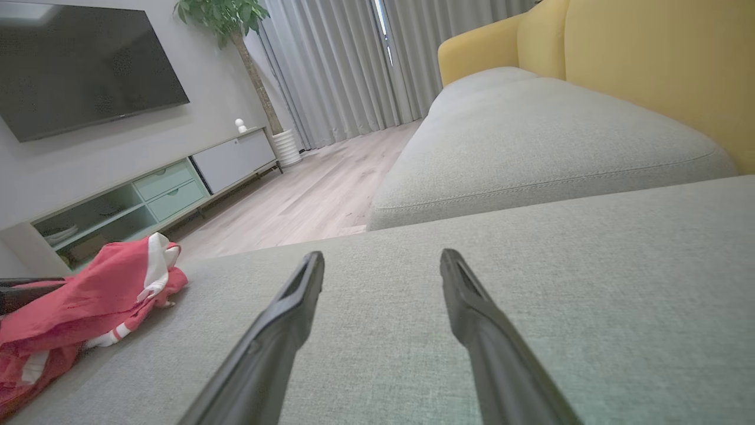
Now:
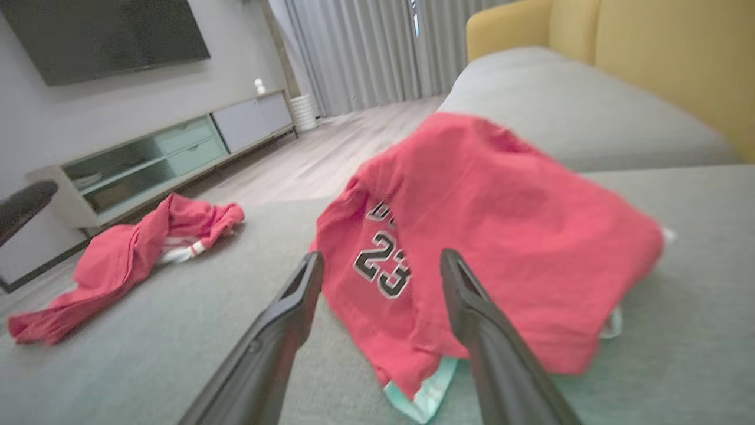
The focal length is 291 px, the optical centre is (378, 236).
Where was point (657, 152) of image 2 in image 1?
[649, 166]
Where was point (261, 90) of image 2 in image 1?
[242, 129]
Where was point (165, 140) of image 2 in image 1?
[143, 186]
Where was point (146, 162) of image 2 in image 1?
[124, 211]
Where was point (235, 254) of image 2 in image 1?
[163, 335]
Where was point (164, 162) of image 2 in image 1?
[143, 208]
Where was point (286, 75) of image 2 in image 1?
[267, 113]
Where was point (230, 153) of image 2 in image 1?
[212, 194]
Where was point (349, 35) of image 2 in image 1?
[326, 70]
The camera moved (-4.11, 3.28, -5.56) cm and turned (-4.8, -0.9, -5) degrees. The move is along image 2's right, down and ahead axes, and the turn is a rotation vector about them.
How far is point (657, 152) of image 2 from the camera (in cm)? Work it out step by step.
Same point in image 1: (649, 166)
Lens distortion: too large to triangulate
Depth ≈ 42.3 cm
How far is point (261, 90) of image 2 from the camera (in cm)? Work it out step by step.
Same point in image 1: (242, 129)
Lens distortion: small
Without the rotation = (242, 129) rotated by (4.8, 0.9, 5) degrees = (254, 89)
Disparity in x = 254 - 261 = -7 px, too small to triangulate
Depth ≈ 278.3 cm
